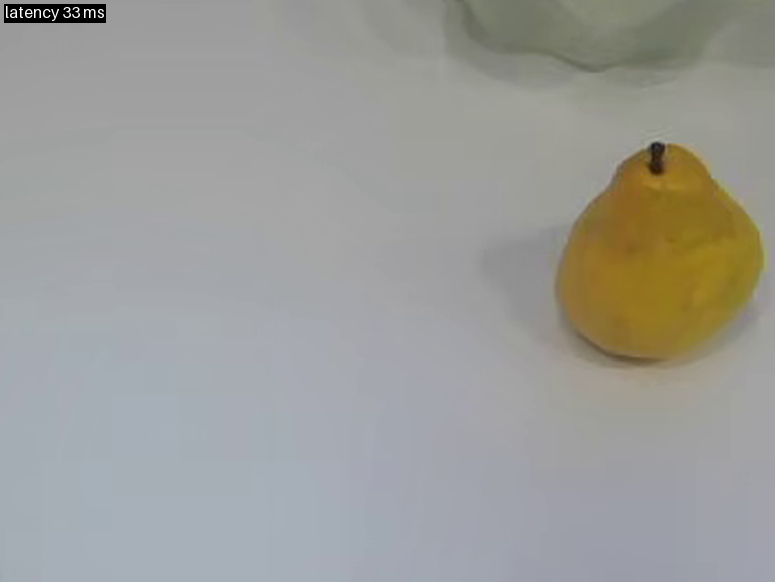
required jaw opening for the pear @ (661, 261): 7.2 centimeters
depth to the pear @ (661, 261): 38.3 centimeters
